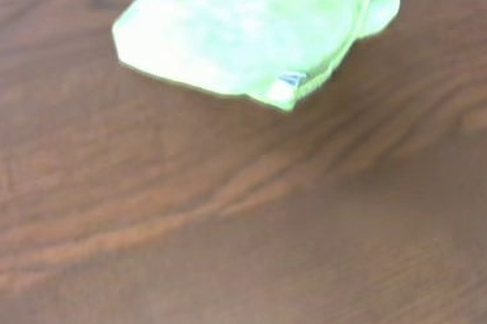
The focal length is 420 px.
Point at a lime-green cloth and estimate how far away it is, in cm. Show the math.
Pixel: (254, 42)
Edges: (117, 49), (348, 49)
Size in pixels = 348 - 117 = 231 px
Real size ≈ 21.0 cm
Depth = focal length · real size / size in pixels = 420 · 21.0 / 231 = 38.2 cm
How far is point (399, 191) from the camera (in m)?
0.35
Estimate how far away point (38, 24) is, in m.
0.41
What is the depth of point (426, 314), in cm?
32.8
